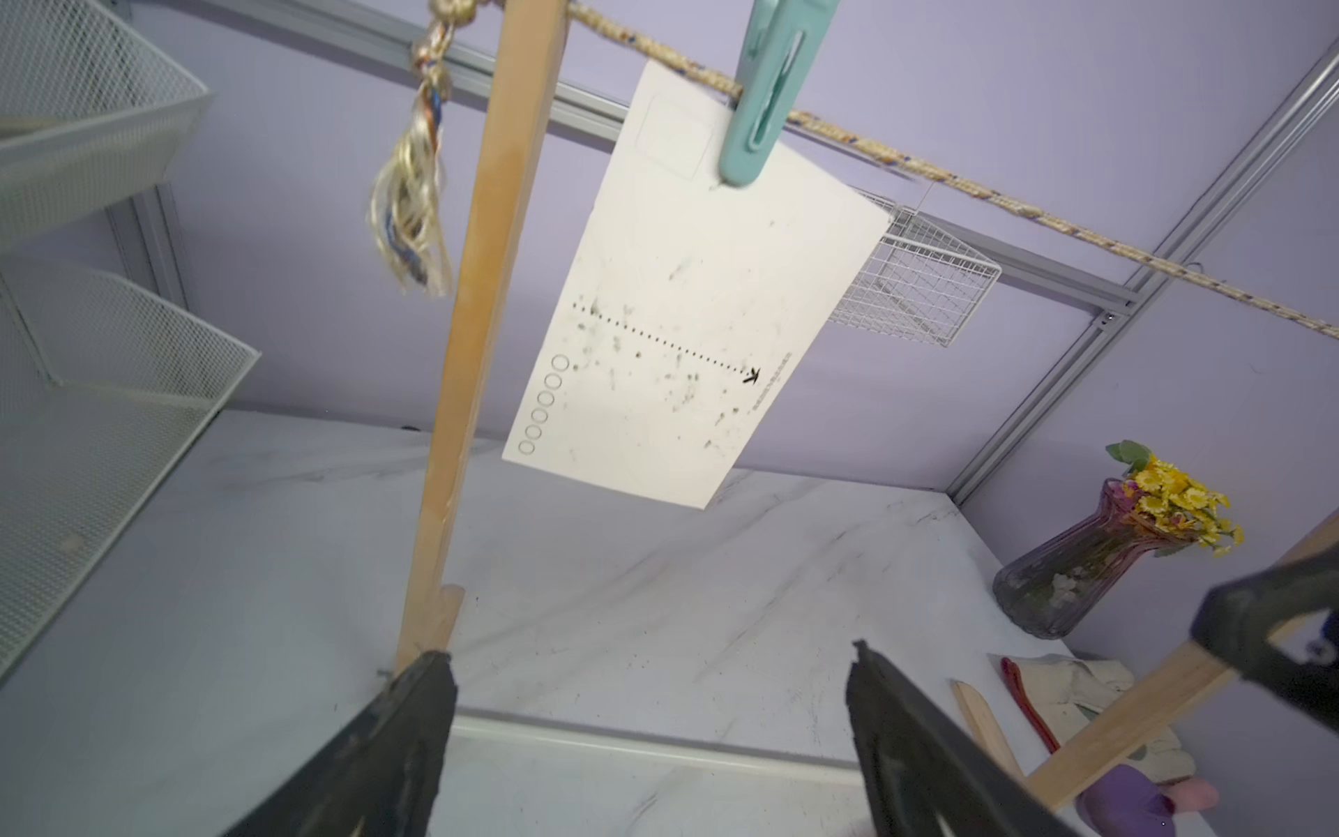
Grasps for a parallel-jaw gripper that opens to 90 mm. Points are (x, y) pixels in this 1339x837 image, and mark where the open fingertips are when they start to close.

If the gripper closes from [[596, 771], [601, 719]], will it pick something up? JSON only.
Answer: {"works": true}

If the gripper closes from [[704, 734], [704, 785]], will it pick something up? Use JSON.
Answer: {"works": false, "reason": "off_balance"}

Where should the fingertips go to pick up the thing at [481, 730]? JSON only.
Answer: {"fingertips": [[607, 768], [610, 723]]}

